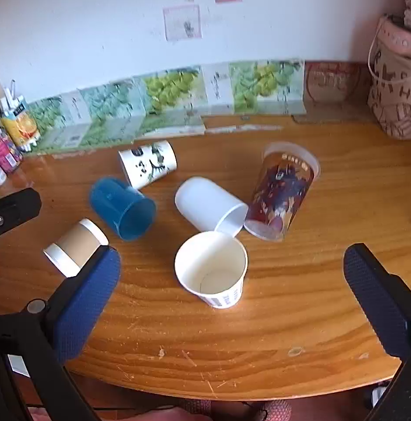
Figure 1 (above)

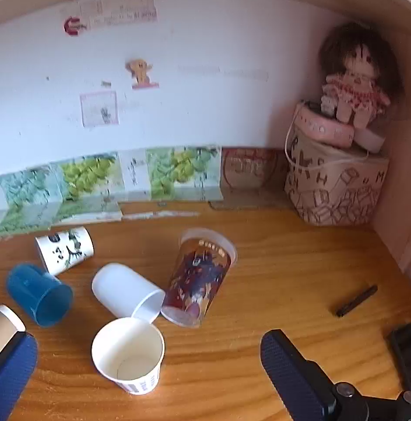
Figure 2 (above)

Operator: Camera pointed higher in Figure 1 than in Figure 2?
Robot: no
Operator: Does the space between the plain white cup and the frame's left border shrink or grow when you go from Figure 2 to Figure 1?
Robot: grow
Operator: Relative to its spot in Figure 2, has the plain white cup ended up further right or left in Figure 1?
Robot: right
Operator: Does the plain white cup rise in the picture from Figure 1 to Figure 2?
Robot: no
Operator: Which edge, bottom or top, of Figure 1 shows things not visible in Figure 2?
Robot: bottom
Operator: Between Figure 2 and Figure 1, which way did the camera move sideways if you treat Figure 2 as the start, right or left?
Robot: left
